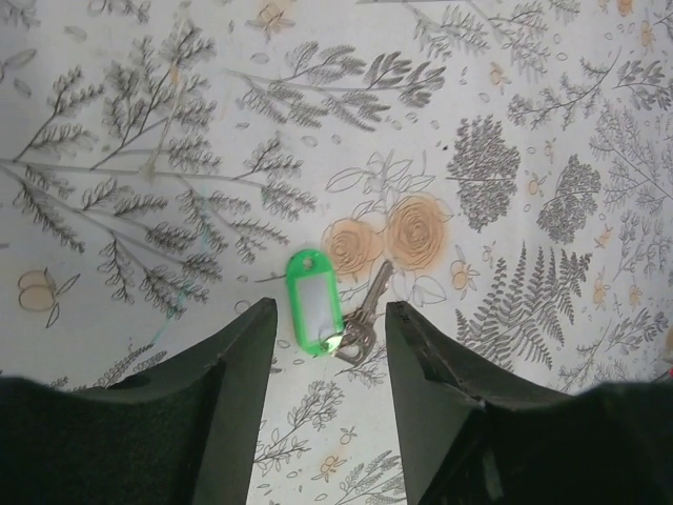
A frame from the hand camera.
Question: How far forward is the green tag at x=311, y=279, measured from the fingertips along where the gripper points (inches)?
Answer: 1.1 in

